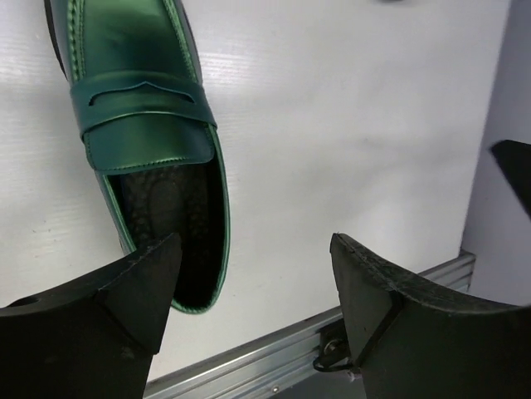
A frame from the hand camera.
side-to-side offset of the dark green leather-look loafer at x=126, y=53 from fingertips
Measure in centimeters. 8.1 left
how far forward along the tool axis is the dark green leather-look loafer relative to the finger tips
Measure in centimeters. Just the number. 11.7
